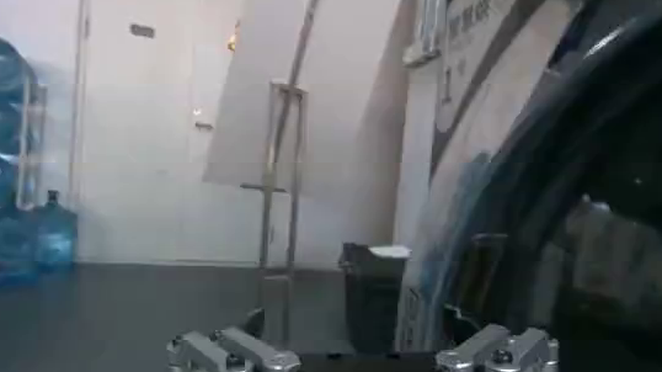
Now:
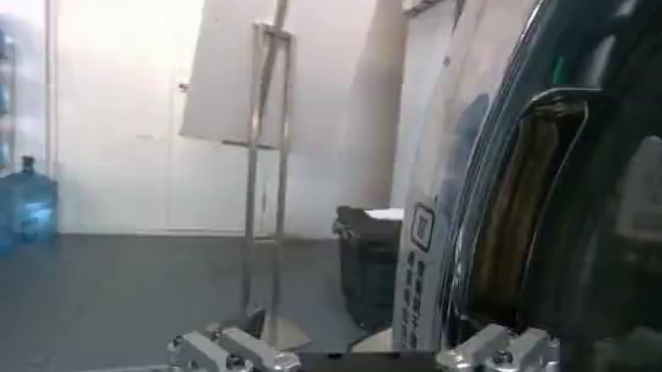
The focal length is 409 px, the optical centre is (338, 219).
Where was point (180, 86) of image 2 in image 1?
[196, 125]
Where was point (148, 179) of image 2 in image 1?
[163, 211]
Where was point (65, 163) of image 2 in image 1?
[86, 196]
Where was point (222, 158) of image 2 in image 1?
[236, 194]
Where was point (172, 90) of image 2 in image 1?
[189, 129]
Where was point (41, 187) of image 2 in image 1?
[62, 219]
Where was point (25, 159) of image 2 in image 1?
[50, 193]
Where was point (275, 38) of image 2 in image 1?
[289, 95]
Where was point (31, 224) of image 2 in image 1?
[52, 255]
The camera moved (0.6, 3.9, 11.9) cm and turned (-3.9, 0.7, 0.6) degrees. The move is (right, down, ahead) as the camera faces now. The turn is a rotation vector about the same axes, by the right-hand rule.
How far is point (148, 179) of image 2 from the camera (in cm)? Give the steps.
In image 1: (163, 211)
Lens distortion: small
Corrected for the turn = (163, 211) rotated by (3.9, -0.7, -0.6) degrees = (156, 185)
Disparity in x = 156 - 148 = 8 px, too small to triangulate
Depth by eye: about 293.2 cm
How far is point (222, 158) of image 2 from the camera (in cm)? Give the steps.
In image 1: (236, 194)
Lens distortion: small
Corrected for the turn = (236, 194) rotated by (3.9, -0.7, -0.6) degrees = (230, 167)
Disparity in y = 167 - 158 = 9 px, too small to triangulate
Depth by eye: about 307.6 cm
